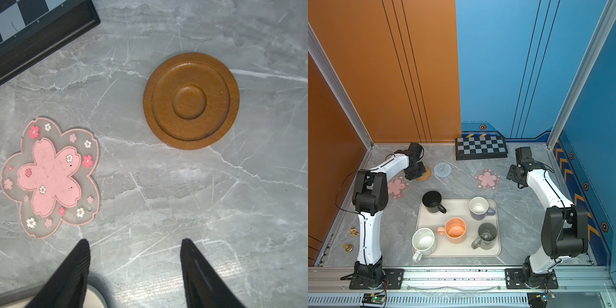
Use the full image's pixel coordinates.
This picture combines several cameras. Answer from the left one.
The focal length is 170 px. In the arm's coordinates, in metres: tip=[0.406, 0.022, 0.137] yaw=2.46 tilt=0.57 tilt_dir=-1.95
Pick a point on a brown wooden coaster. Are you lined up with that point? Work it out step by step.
Brown wooden coaster: pixel (191, 100)
Going straight down, the gripper lands at: (152, 200)
Offset right in the picture ≈ 0.050 m
Offset up in the picture ≈ 0.114 m
Picture right, in the arm's axes = (cos(yaw), sin(yaw)) = (cos(2.46), sin(2.46)) = (-0.777, 0.630)
Picture up, in the arm's axes = (-sin(yaw), cos(yaw)) = (-0.630, -0.777)
Move = offset right × picture right + offset up × picture up = 0.050 × (-0.777, 0.630) + 0.114 × (-0.630, -0.777) = (-0.111, -0.057) m
Goal = tip + move = (0.406, 0.022) + (-0.111, -0.057) = (0.295, -0.035) m
Length of the move = √((-0.111)² + (-0.057)²) = 0.125 m
Lined up (within 0.02 m)? 0.125 ≥ 0.02, so no
